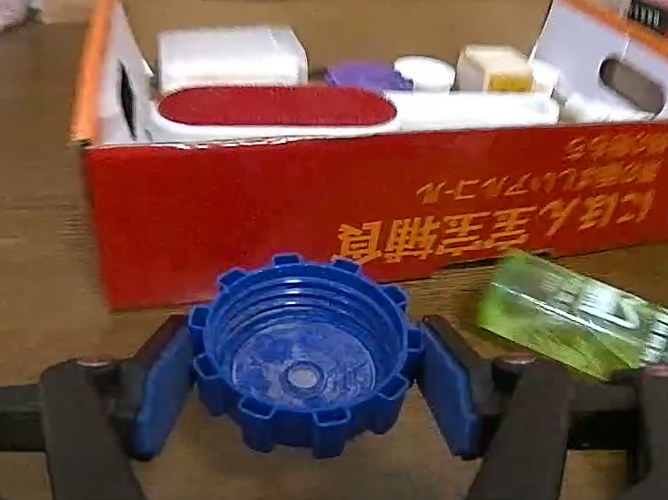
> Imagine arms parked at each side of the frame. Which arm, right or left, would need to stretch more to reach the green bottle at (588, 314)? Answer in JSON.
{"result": "left"}
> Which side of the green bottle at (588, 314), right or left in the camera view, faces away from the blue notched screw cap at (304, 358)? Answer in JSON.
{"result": "right"}
